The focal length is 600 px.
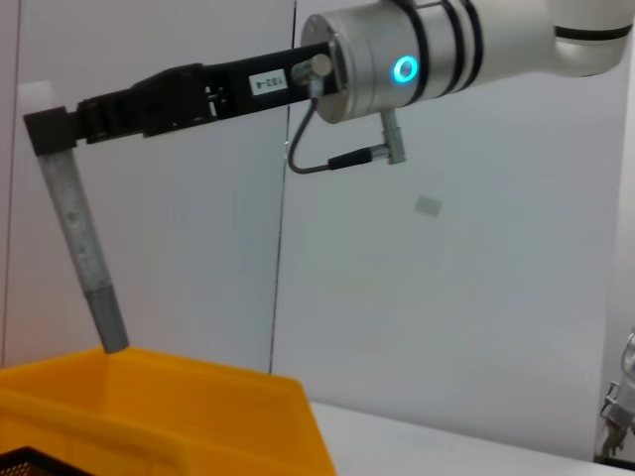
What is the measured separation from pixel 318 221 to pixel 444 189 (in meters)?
0.168

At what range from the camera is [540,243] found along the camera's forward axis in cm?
68.3

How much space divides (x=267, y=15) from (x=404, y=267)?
1.164 ft

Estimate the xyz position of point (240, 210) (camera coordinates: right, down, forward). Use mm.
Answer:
(-85, -36, 731)

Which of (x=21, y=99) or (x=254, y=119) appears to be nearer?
(x=21, y=99)

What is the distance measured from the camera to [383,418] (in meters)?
0.743

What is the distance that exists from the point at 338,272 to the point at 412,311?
108 mm

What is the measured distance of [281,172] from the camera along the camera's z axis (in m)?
0.811

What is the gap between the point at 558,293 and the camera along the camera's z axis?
677 millimetres

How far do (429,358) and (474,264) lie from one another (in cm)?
12.8

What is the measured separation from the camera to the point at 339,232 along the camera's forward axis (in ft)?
2.567

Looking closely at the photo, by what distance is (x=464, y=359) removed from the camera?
0.719 metres

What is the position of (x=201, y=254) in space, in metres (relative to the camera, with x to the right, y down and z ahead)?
(-0.120, 0.015, 0.669)

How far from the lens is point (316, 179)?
0.795 metres

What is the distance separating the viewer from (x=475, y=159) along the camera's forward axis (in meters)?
0.709

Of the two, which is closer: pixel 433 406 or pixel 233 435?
pixel 233 435

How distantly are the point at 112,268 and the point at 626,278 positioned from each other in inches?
73.48

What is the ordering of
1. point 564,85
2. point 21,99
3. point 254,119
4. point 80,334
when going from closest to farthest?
point 21,99
point 80,334
point 564,85
point 254,119

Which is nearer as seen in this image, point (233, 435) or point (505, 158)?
point (233, 435)

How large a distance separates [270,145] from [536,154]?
12.63 inches

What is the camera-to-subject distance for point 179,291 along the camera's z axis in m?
0.641

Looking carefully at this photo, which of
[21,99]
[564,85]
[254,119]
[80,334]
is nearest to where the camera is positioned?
[21,99]

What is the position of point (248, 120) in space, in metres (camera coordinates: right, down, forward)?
(-0.075, -0.145, 0.730)
